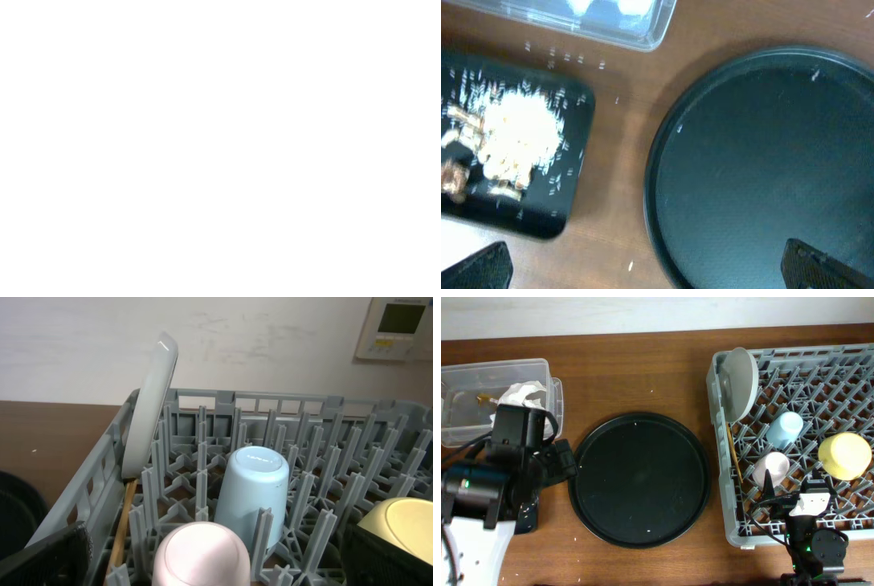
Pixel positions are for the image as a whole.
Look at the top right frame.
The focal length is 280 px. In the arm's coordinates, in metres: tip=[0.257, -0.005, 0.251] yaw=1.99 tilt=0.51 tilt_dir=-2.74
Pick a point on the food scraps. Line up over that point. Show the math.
Food scraps: at (501, 142)
Going straight down, the gripper lands at: (645, 195)
Error right in the image ≈ -0.183 m
Error up in the image ≈ 0.063 m
Image right, in the arm's axes = (cos(yaw), sin(yaw)) = (cos(1.99), sin(1.99)) = (-0.407, 0.913)
Image up, in the arm's axes = (-sin(yaw), cos(yaw)) = (-0.913, -0.407)
Move = error right × image right + error up × image up = -0.183 × (-0.407, 0.913) + 0.063 × (-0.913, -0.407) = (0.017, -0.193) m
Target = tip + move = (0.257, -0.005) + (0.017, -0.193) = (0.274, -0.198) m
Length of the move = √(0.017² + (-0.193)²) = 0.194 m
Already lined up (within 0.02 m)? 0.194 ≥ 0.02, so no
